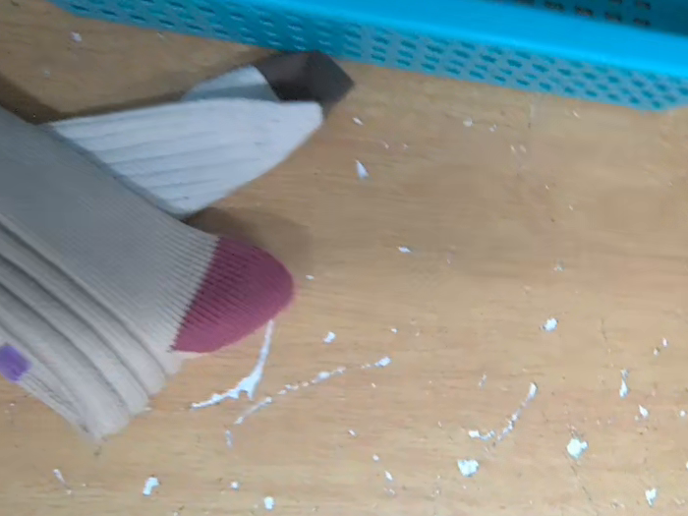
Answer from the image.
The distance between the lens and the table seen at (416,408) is 11.1 inches.
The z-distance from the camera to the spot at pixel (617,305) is 11.5 inches.
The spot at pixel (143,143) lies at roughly 11.1 inches from the camera.
